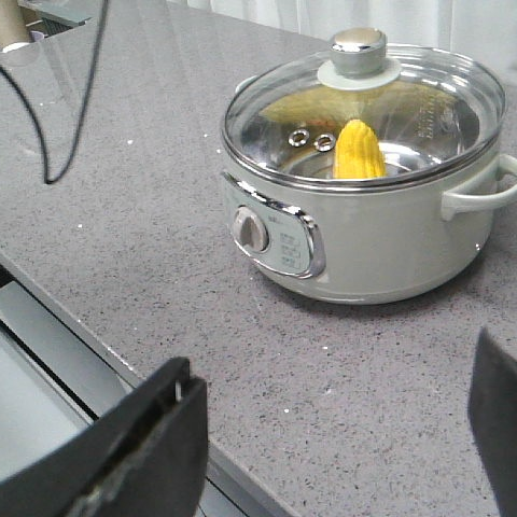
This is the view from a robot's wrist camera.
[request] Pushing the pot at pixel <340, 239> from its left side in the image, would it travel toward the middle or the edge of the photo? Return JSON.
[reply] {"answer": "the edge"}
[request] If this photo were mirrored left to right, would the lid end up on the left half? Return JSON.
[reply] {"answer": "yes"}
